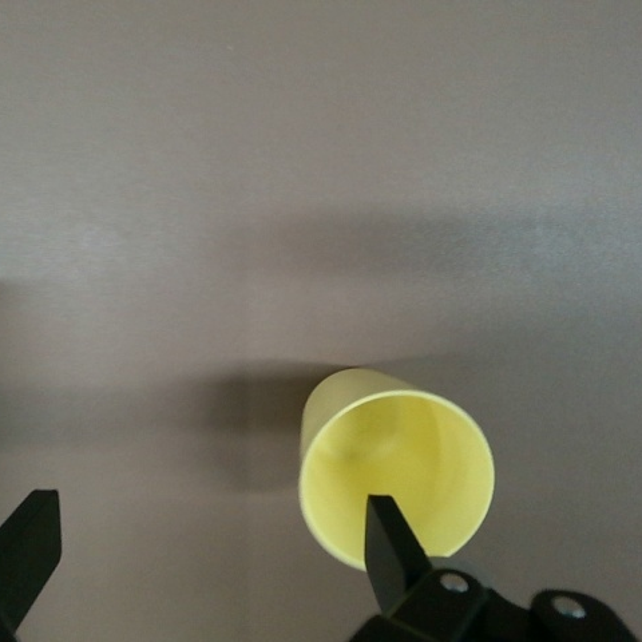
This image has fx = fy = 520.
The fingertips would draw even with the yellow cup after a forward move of 11.8 centimetres.
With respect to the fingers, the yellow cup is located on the right.
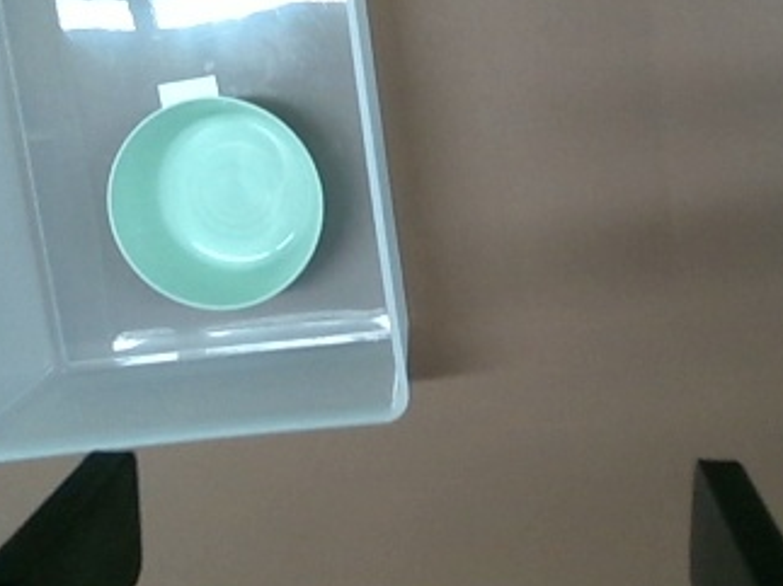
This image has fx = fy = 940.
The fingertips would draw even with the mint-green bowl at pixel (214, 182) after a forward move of 39.9 centimetres.
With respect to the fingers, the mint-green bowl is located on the left.
